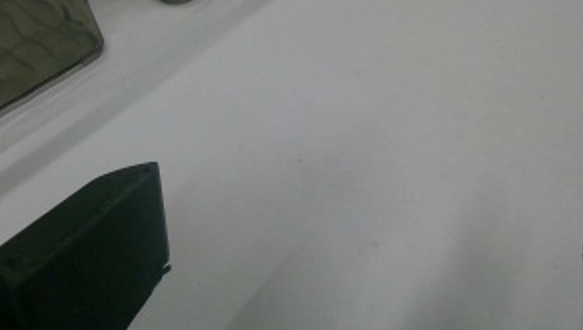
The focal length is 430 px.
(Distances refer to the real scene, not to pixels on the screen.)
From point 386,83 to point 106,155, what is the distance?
0.358ft

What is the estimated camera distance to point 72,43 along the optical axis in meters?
0.173

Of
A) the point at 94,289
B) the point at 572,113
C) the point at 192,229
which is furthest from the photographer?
the point at 572,113

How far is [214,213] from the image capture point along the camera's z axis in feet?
0.467

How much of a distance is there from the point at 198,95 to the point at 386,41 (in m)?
0.087

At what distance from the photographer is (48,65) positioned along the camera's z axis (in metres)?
0.170

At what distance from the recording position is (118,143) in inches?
6.27

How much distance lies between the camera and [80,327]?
0.066 metres

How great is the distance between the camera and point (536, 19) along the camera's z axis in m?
0.205

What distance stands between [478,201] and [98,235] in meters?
0.119

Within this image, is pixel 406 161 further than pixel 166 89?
No

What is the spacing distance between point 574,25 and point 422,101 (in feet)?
0.343

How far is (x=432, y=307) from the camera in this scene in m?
0.123

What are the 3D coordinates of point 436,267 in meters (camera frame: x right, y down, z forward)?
(0.044, 0.031, 0.130)

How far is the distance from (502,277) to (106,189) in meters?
0.112

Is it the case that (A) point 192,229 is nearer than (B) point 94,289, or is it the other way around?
(B) point 94,289

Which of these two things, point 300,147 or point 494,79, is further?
point 494,79

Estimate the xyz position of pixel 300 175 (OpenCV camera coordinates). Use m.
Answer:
(0.003, 0.003, 0.150)

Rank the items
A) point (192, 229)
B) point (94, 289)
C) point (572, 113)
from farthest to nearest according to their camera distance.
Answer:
point (572, 113), point (192, 229), point (94, 289)

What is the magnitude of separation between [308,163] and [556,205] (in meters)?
0.087

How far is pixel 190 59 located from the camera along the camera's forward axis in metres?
0.185

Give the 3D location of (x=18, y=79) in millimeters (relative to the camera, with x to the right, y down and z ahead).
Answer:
(-97, -31, 164)

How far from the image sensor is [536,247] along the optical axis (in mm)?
133
